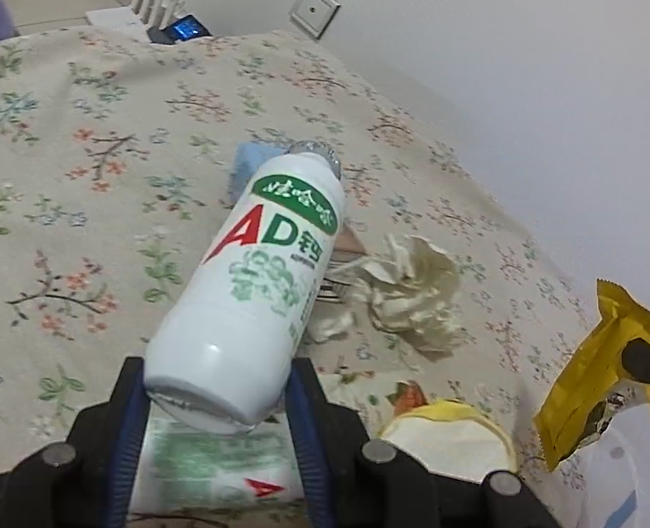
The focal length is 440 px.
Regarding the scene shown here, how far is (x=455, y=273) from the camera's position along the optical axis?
0.835 feet

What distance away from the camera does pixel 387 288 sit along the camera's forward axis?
11.16 inches

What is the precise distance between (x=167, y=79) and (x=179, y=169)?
0.354 ft

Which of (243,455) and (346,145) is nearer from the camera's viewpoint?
(243,455)

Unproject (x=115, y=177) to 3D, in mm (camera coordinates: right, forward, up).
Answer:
(-126, 242, 54)

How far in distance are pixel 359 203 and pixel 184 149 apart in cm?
15.1

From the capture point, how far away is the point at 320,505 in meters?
0.073

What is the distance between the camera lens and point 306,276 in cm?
12.1

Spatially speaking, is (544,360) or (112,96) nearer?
(112,96)

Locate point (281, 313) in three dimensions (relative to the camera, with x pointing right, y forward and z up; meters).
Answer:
(-0.011, 0.108, -0.012)

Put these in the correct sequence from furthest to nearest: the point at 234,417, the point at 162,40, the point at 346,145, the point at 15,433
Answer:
the point at 162,40, the point at 346,145, the point at 15,433, the point at 234,417

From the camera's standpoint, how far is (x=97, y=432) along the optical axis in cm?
7.2

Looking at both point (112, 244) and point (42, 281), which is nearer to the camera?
point (42, 281)

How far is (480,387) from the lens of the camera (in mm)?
318

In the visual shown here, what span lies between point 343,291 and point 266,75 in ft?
0.890

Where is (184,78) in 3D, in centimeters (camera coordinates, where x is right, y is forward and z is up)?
(-11.4, 33.8, 16.1)

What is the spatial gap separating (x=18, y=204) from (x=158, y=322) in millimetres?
104

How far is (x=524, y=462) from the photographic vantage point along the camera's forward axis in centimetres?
29.8

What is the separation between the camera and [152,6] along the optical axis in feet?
3.031

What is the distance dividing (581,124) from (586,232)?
0.168 metres

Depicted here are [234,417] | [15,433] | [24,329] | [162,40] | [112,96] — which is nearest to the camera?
[234,417]

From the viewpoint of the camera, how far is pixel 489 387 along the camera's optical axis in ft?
1.062

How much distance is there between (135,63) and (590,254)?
69.5cm
